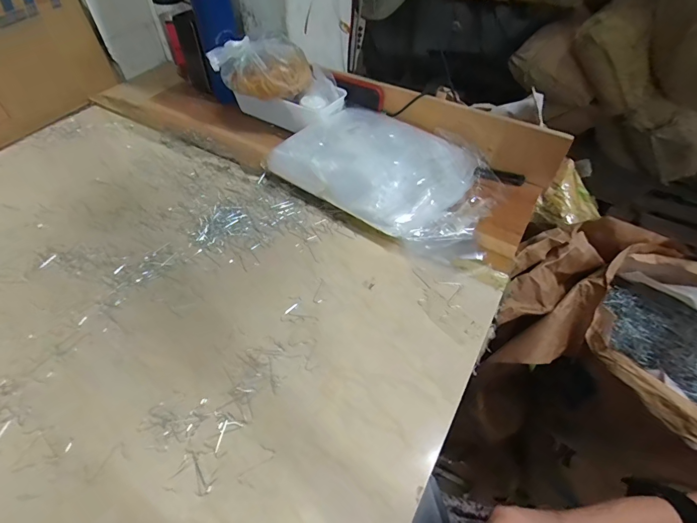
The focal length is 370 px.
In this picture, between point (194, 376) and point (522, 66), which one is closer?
point (194, 376)

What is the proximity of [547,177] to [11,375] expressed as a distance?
694mm

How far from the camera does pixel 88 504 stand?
303 mm

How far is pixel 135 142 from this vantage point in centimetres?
61.8

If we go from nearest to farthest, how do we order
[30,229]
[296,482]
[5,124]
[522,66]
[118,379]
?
[296,482] < [118,379] < [30,229] < [5,124] < [522,66]

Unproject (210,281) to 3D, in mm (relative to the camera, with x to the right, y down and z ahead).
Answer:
(-166, 24, 445)

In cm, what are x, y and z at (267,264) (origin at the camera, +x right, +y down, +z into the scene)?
(-10.2, 0.4, 46.6)

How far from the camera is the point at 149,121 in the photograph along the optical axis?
2.152ft

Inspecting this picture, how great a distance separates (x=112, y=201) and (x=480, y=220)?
1.697ft

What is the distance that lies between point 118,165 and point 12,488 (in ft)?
1.455

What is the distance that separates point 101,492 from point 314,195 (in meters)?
0.393

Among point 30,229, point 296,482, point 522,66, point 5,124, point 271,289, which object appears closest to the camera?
point 296,482

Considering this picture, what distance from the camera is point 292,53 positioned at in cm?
57.6

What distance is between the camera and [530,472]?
2.775 feet

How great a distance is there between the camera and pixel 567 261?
0.526 m

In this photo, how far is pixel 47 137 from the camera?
62.8cm

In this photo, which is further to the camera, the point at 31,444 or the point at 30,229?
the point at 30,229

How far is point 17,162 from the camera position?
0.585m

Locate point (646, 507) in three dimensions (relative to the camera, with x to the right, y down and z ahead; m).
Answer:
(0.242, 0.200, 0.301)

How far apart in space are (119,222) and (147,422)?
11.27 inches

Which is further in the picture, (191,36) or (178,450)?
(191,36)

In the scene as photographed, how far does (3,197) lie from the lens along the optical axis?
0.531m

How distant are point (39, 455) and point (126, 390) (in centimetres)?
7.9
